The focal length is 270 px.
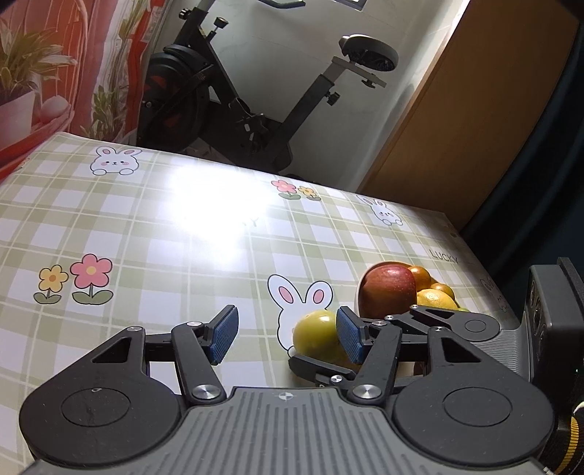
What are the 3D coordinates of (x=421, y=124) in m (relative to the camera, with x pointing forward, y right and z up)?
(0.547, 0.320, 0.292)

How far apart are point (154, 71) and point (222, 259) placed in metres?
1.058

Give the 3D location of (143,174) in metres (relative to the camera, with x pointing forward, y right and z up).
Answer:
(0.314, -0.188, 0.096)

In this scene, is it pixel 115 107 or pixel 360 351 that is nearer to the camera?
pixel 360 351

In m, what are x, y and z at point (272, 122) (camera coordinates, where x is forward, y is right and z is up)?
(0.947, -0.053, 0.466)

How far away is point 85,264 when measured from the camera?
7.78 inches

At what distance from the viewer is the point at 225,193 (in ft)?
1.153

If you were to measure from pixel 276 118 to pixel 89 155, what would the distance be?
1.057 metres

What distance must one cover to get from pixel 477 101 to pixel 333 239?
52.7cm

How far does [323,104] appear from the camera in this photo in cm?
114.9

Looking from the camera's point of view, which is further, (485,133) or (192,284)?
(485,133)

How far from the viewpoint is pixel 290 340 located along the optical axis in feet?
0.764

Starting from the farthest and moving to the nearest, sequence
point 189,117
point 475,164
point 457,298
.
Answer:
1. point 189,117
2. point 475,164
3. point 457,298

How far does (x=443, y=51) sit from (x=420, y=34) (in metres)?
0.704

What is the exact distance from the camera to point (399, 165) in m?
0.625

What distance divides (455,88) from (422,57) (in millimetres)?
284

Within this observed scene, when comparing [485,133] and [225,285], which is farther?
[485,133]

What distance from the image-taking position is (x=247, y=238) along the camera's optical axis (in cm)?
30.5

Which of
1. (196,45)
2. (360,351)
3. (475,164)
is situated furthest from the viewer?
(196,45)

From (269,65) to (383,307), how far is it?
121.4 cm

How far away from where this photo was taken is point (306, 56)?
1.002 meters

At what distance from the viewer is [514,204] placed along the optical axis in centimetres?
52.0

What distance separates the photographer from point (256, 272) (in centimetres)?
27.5
